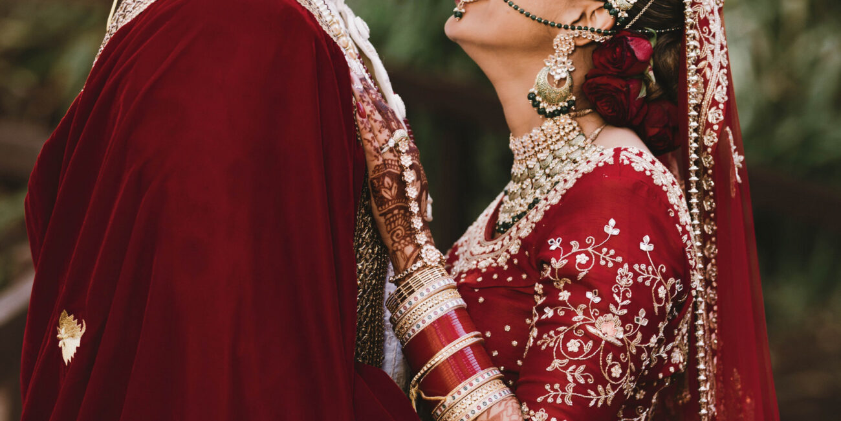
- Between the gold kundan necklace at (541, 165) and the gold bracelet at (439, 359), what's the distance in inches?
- 9.2 in
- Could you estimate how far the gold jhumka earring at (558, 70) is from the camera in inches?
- 39.0 in
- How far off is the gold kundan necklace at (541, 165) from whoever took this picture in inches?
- 39.7 in
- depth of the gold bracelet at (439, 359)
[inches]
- 33.7 in
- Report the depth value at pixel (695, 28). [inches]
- 37.0 in
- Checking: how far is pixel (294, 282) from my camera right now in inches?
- 29.7 in
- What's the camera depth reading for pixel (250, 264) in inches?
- 29.0 in
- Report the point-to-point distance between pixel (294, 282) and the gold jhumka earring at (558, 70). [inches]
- 13.9 in
